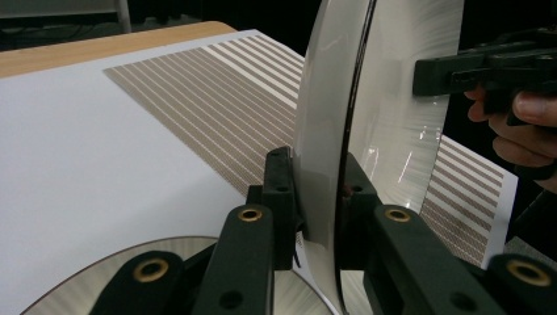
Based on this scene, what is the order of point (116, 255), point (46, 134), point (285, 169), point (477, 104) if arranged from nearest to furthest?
point (285, 169)
point (116, 255)
point (477, 104)
point (46, 134)

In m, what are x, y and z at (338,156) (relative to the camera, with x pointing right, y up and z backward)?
(0.014, 0.000, -0.067)

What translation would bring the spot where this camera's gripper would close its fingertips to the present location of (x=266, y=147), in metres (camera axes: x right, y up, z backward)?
(-0.024, 0.019, -0.201)

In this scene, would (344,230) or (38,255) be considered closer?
(344,230)

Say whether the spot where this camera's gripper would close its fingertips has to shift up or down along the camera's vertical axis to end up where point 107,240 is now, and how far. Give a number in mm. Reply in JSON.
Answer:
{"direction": "down", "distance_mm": 53}

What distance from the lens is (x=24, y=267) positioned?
0.184 metres

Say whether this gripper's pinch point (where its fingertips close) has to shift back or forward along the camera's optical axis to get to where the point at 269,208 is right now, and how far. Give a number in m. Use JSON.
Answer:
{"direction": "back", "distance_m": 0.034}

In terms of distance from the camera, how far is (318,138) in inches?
2.75

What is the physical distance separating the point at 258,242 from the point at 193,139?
0.254 metres

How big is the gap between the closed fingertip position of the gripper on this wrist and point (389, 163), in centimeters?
11.7

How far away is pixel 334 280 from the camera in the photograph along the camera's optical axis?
0.074 m

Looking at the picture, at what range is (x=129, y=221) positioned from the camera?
8.73 inches

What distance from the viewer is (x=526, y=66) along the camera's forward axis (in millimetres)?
171

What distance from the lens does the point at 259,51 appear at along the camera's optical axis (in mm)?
476

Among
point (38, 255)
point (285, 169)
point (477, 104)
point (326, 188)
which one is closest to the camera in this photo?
point (326, 188)

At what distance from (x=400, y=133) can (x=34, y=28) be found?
5.801 ft

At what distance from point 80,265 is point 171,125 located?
159 mm

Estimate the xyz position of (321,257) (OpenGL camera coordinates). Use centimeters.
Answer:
(1.1, -2.7, -7.7)

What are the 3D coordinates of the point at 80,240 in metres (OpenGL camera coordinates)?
(-0.142, -0.060, -0.203)

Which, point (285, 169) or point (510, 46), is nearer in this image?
point (285, 169)

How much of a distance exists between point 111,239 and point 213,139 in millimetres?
136

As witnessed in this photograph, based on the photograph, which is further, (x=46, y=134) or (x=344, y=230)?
(x=46, y=134)

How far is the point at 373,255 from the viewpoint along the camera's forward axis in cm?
7.3

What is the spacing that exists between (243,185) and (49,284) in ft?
0.506

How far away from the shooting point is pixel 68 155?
0.253m

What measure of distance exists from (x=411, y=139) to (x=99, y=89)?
0.331 metres

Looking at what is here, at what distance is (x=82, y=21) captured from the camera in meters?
1.429
